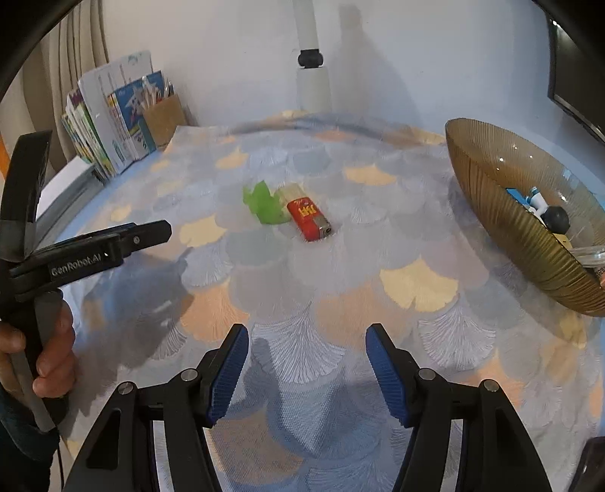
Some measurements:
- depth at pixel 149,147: 431 millimetres
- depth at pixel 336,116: 277 millimetres
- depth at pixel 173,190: 270 millimetres
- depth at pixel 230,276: 167 millimetres
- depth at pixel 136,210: 256 millimetres
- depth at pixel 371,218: 190 millimetres
